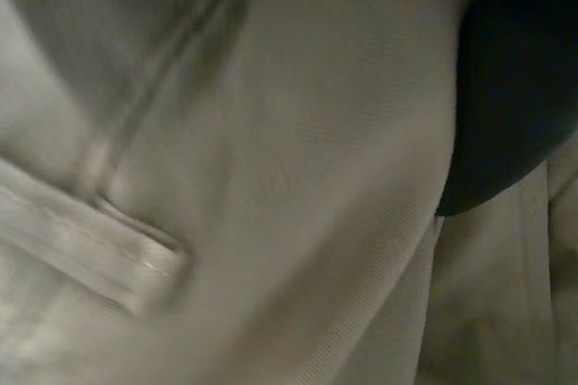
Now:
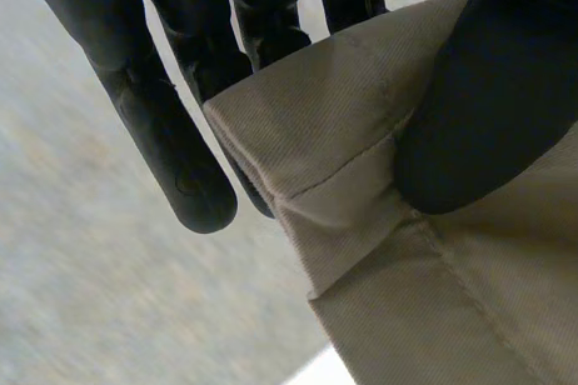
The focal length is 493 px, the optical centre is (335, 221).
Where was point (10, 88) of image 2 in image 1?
out of view
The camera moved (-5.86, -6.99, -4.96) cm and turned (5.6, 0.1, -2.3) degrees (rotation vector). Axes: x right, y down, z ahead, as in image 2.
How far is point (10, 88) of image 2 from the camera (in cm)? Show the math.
Same point in image 1: out of view, so can't triangulate
Estimated depth ≈ 57.8 cm
